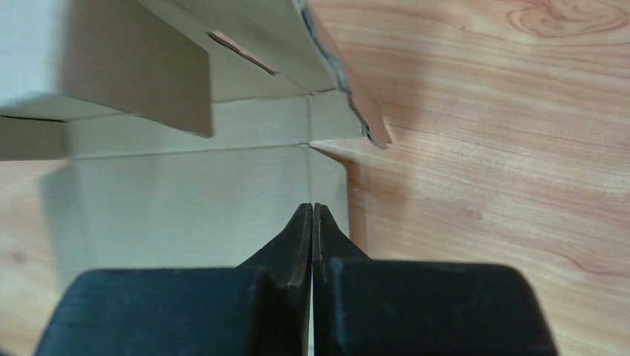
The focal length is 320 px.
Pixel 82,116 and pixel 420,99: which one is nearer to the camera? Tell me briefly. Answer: Pixel 420,99 is nearer.
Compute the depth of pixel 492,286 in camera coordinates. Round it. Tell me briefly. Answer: Approximately 0.03 meters.
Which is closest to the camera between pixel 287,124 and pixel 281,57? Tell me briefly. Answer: Going with pixel 281,57.
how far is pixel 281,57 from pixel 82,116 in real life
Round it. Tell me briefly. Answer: Looks like 0.18 meters.
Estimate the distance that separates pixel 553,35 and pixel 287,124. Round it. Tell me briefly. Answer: Somewhere around 0.14 meters.
